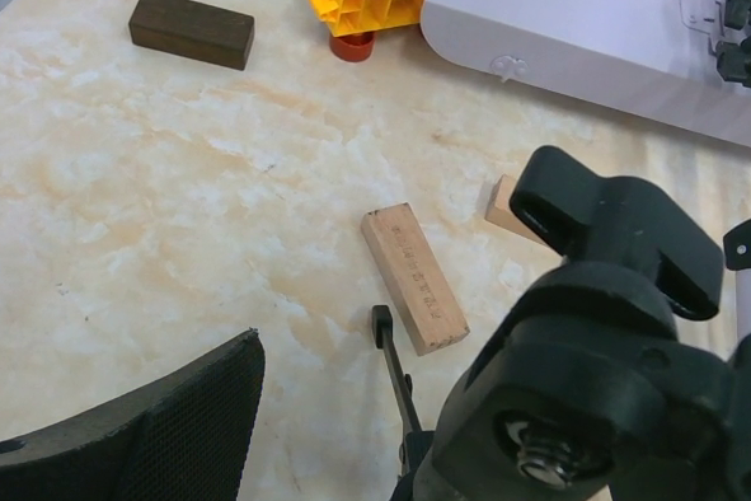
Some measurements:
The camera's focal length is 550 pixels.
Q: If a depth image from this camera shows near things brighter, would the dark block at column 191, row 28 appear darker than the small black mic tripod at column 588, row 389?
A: yes
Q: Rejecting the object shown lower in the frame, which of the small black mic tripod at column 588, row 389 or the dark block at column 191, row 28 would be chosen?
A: the dark block
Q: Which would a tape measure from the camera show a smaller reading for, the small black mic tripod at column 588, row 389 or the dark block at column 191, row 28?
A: the small black mic tripod
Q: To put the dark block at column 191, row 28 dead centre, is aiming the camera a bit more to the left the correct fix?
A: yes
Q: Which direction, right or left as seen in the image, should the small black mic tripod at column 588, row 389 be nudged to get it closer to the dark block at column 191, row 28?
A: left
